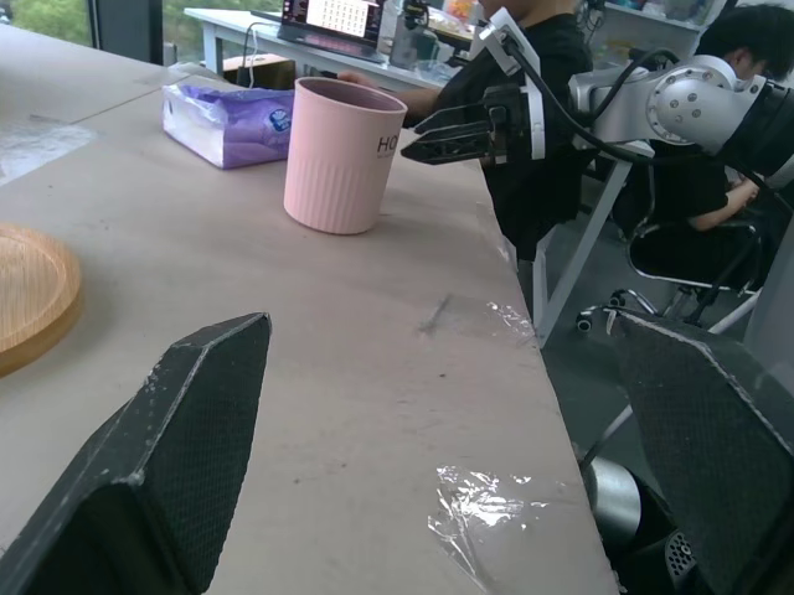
I'd like to know the width of the mug @ 341,156. Report lengths in inches. Answer in a sentence. Answer: It measures about 2.8 in.
how long the mug @ 341,156 is? Report lengths in inches. Tell me briefly. Answer: Maybe 4.6 in.
What depth does the camera see the mug @ 341,156 at? Report lengths in inches. Tell me briefly. Answer: Maybe 13.0 in.
